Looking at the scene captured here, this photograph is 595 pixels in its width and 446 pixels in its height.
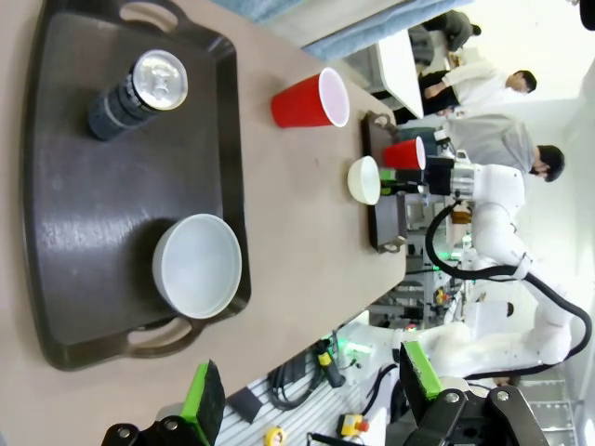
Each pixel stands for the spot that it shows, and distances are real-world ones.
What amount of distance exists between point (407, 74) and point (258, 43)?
1412 millimetres

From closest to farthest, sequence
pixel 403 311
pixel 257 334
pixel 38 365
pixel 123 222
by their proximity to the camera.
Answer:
1. pixel 38 365
2. pixel 123 222
3. pixel 257 334
4. pixel 403 311

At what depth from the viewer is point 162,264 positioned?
323mm

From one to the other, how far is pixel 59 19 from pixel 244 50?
1.045 ft

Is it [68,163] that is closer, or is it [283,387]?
[68,163]

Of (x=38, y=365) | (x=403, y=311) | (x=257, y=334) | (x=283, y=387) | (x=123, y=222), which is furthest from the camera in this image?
(x=403, y=311)

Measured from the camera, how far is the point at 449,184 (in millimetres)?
644

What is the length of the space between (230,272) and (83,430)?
26.6 cm

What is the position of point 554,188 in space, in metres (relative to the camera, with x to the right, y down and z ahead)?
(3.828, -0.611, 3.796)

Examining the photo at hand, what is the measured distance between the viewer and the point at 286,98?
20.97 inches

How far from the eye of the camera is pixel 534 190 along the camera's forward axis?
401.8 centimetres

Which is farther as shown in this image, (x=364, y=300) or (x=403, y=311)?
(x=403, y=311)

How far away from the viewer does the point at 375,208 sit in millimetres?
896

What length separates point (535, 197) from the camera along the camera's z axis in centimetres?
401.9

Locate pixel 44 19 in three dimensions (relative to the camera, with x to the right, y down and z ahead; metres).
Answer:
(-0.250, -0.214, 0.226)

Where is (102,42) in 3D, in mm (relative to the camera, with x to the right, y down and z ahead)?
(-208, -209, 293)

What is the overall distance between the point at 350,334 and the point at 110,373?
89.4 centimetres

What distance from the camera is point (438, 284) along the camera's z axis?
2.629 m

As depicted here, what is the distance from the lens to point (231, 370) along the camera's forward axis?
18.75 inches

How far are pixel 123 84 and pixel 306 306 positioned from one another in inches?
20.55

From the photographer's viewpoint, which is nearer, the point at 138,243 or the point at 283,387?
the point at 138,243

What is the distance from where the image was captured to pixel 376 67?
4.370ft

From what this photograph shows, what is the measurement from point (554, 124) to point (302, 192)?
4.998m
